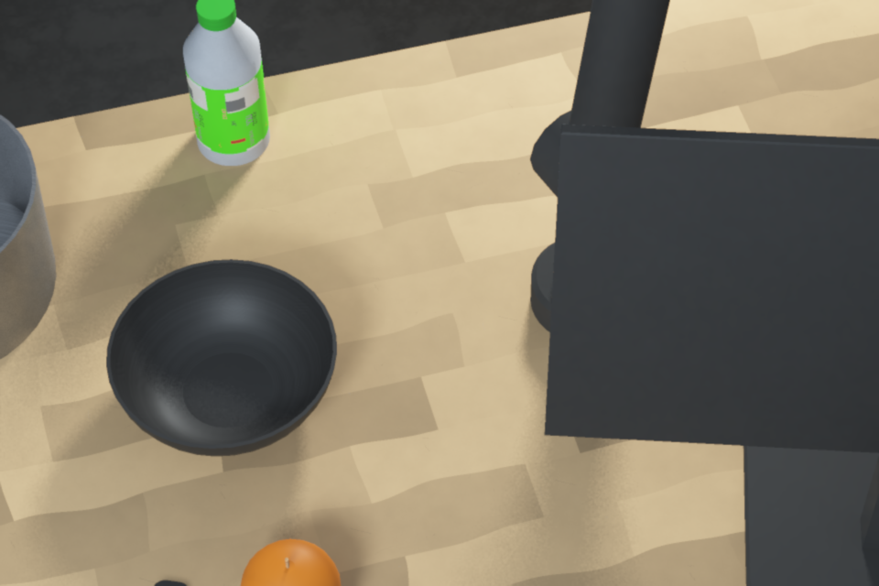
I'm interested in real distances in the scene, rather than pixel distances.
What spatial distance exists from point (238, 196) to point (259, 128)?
0.058m

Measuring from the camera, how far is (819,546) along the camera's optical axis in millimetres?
1507

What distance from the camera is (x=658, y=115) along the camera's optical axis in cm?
176.7

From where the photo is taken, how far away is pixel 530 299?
5.394 ft

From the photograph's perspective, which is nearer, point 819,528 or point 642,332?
point 642,332

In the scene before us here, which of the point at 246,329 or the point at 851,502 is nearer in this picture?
the point at 851,502

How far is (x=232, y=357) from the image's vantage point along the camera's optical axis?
63.71 inches

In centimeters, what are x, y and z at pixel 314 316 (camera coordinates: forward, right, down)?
(159.5, -9.5, 1.8)

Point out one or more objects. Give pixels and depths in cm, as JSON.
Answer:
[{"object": "bowl", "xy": [222, 356], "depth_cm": 161.9}]

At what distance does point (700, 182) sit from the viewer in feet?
4.045

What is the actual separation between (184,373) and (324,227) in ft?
0.583

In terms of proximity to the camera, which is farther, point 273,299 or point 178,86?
point 178,86

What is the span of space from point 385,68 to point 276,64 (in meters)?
1.228

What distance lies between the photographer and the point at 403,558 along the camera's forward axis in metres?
1.516

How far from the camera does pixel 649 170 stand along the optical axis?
1.228 metres

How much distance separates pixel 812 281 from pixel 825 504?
11.10 inches

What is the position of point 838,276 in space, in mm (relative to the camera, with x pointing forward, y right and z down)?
(1295, 246, -10)

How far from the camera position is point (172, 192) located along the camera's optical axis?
1.722m
